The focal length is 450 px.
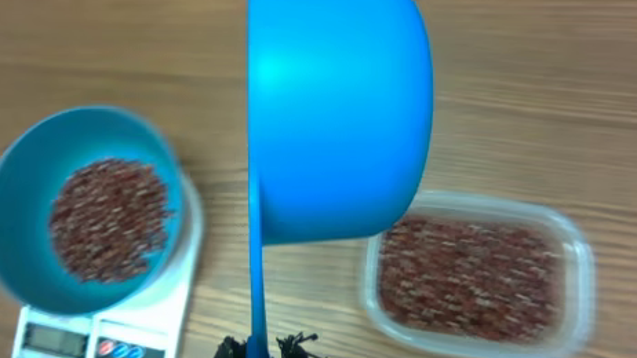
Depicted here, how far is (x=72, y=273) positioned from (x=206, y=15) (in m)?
0.305

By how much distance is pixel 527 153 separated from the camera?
0.440 m

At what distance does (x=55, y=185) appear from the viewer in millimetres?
386

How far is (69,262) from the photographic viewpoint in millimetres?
372

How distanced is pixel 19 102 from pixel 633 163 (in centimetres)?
62.3

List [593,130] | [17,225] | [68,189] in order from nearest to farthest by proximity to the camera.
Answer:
[17,225], [68,189], [593,130]

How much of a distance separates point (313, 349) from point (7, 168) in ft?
0.991

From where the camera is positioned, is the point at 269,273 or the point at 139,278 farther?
the point at 269,273

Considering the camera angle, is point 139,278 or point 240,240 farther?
point 240,240

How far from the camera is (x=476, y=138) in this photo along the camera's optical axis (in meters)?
0.445

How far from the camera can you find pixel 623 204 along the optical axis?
42.4 cm

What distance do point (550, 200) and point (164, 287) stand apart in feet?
1.178

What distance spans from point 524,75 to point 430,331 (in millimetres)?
271

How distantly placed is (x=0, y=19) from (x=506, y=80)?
0.570 metres

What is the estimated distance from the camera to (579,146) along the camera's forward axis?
17.34 inches

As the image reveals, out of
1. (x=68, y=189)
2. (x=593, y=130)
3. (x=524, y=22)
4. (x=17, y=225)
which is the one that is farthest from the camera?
(x=524, y=22)

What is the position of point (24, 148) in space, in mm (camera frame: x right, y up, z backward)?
(-244, 26, -348)

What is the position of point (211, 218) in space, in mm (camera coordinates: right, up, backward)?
(-105, -38, -428)

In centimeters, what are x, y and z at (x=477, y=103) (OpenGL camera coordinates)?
(15.3, 7.2, -45.5)

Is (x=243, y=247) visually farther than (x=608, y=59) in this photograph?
No

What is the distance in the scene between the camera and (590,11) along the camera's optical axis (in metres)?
0.480

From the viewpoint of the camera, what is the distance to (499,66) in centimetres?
46.6

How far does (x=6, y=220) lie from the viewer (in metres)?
0.347
